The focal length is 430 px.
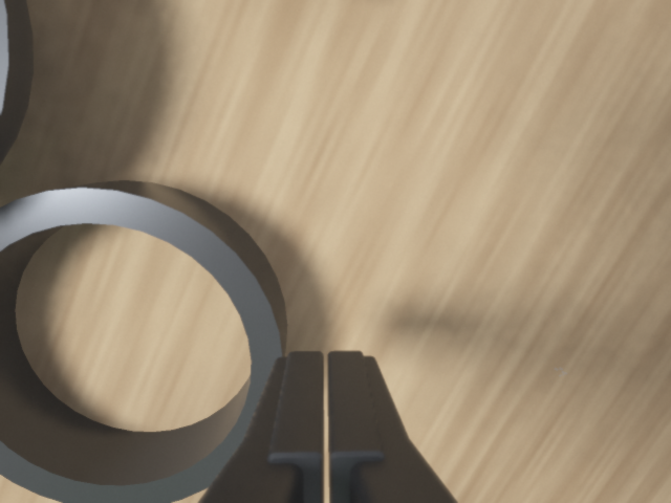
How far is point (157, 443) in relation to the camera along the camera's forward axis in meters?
0.141

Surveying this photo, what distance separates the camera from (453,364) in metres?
0.147

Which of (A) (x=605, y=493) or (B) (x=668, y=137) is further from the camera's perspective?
(A) (x=605, y=493)

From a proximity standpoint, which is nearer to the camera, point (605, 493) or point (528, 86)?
point (528, 86)

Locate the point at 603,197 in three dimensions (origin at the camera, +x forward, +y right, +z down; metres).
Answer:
(0.136, 0.084, -0.017)

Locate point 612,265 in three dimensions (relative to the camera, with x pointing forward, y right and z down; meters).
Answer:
(0.142, 0.090, 0.005)

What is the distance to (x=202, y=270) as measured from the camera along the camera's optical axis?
0.135 metres

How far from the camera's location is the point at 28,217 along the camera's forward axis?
105 mm

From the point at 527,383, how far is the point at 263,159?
0.116 m

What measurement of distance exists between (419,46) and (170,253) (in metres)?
0.095

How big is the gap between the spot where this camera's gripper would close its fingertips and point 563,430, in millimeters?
108

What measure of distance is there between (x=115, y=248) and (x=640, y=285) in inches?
6.63

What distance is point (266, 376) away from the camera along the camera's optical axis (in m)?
0.118

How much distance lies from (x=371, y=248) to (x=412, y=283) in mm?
18

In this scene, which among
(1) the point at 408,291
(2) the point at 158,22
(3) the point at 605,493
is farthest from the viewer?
(3) the point at 605,493

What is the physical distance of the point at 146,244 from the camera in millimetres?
132

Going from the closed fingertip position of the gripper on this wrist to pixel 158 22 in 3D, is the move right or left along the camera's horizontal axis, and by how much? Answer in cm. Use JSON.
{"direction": "left", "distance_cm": 4.6}

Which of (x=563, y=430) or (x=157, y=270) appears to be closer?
(x=157, y=270)

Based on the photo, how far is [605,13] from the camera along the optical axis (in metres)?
0.123

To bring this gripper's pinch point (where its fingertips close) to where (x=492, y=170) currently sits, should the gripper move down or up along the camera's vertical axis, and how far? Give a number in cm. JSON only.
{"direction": "up", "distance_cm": 5.4}

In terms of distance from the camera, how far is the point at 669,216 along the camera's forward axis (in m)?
0.139

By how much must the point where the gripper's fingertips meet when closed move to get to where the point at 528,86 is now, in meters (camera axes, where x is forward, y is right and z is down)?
(0.030, 0.059, -0.078)

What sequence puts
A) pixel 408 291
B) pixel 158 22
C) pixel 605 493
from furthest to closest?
pixel 605 493
pixel 408 291
pixel 158 22

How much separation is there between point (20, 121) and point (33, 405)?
87 millimetres

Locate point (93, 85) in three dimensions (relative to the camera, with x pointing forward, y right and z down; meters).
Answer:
(0.121, -0.067, -0.046)

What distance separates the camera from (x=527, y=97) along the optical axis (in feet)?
0.419

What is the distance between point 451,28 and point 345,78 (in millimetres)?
33
